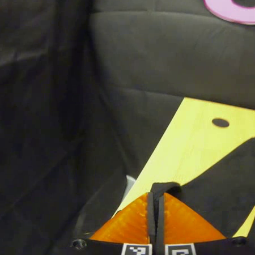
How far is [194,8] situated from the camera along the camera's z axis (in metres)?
0.45

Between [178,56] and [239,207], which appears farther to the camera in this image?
[178,56]

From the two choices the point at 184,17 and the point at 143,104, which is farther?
the point at 143,104

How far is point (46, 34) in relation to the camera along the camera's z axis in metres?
0.41

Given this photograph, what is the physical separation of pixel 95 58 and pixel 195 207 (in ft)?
2.31

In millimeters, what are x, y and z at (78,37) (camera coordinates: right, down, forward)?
(-193, -358, 555)

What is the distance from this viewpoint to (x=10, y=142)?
38.7 cm

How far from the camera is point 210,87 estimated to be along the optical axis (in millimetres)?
575

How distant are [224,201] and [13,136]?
483mm

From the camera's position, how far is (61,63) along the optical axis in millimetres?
504

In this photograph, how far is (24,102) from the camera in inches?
15.91

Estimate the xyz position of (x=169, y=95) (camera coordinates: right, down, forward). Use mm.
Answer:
(157, -139, 661)

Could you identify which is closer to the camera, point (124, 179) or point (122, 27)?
point (122, 27)

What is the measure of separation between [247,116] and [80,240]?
568 mm

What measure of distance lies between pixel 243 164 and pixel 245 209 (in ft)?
0.38

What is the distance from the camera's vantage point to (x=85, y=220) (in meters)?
0.75

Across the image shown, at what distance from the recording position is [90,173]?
80.2 centimetres

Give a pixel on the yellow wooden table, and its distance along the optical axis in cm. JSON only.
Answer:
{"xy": [201, 141], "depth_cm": 38.6}
